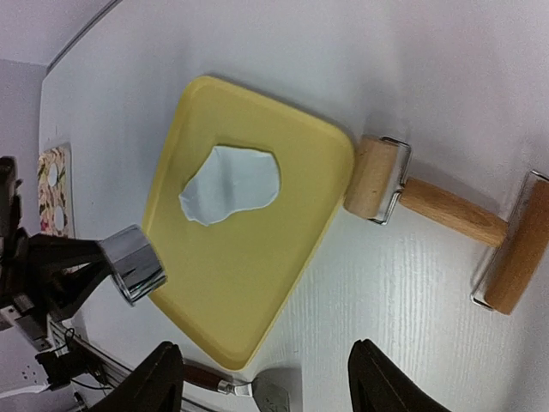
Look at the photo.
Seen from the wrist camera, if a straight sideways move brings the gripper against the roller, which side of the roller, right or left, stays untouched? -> right
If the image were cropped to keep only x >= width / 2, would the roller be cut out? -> no
